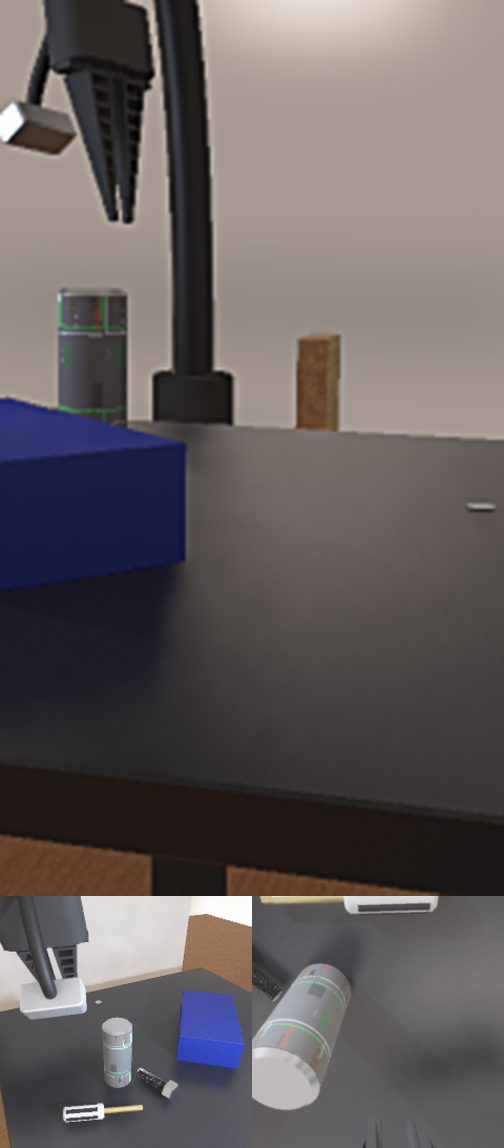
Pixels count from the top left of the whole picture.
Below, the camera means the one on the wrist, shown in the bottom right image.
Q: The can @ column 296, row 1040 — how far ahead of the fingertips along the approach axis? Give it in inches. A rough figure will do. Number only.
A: 3
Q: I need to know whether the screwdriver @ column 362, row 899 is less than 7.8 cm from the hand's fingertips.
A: No.
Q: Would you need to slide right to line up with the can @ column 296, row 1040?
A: No.
